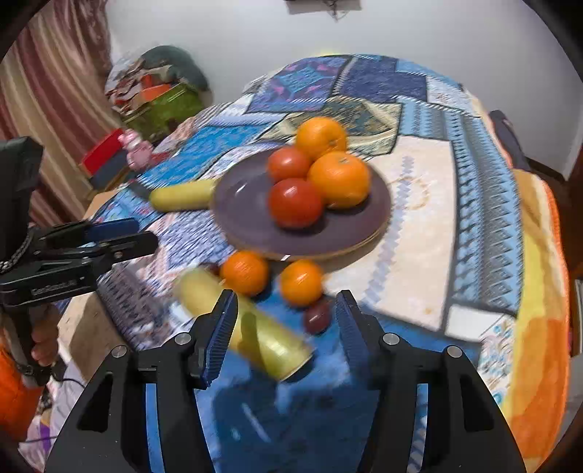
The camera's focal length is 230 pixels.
Please determine how far apart the orange near <339, 174> and the dark round plate near <239, 197> are. -> 0.113m
distance camera the yellow cylinder near <259, 339> -> 0.127m
Please work out how wide the red tomato near <296, 206> is. -> 0.045m
The orange near <339, 174> — depth? -> 0.199m
Which is closer to where the photo was taken from, the red tomato near <296, 206> or the dark round plate near <239, 197>? -> The red tomato
